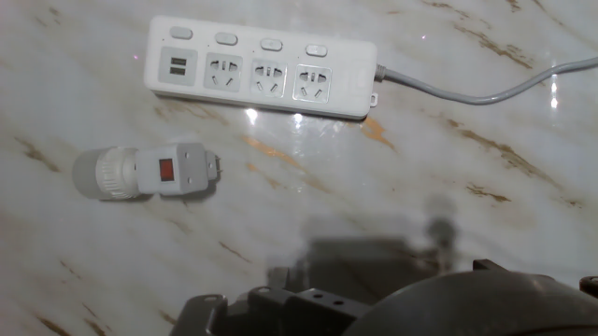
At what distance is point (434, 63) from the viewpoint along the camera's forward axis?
0.42 meters

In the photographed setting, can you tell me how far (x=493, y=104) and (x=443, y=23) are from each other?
9.5 centimetres

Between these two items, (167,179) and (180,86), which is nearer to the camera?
(167,179)

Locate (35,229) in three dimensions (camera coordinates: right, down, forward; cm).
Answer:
(-27.3, 6.0, 43.0)

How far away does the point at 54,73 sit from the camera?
16.74 inches

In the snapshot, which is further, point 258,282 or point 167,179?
point 258,282

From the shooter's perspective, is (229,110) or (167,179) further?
(229,110)

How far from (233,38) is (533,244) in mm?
358

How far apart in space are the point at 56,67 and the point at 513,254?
496 mm

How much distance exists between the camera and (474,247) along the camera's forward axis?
429 mm

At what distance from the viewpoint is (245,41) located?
1.286ft

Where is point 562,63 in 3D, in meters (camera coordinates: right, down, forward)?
(0.256, -0.106, 0.423)

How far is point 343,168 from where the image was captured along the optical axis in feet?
1.40

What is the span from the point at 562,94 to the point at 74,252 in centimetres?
51.6

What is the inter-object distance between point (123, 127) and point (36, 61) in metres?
0.11

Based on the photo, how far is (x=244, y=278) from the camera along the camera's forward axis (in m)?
0.43

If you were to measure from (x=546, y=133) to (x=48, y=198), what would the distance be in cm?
50.5

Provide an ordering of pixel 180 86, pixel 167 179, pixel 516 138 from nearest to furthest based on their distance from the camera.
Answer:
1. pixel 167 179
2. pixel 180 86
3. pixel 516 138

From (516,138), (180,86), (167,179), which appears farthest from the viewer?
(516,138)

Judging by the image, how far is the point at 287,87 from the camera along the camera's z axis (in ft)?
1.29

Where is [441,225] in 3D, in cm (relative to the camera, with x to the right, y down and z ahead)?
(13.8, 5.6, 42.8)

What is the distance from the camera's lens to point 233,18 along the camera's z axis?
42.3 centimetres

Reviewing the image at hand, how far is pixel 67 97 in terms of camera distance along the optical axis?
16.76 inches
